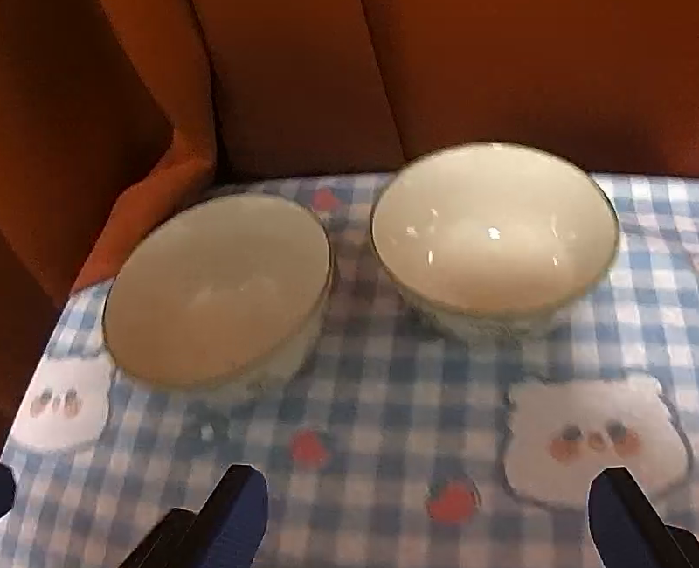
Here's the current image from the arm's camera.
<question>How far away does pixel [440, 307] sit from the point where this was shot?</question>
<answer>231 millimetres from the camera.</answer>
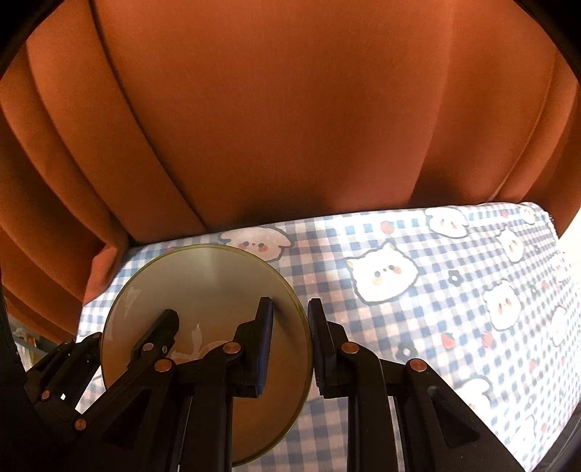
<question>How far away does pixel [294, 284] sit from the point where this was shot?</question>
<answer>281 millimetres from the camera.</answer>
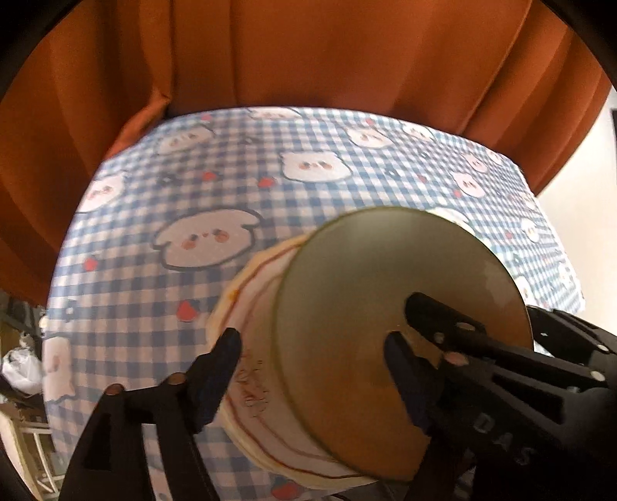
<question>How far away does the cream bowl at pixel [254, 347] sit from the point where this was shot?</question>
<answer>147 millimetres from the camera.</answer>
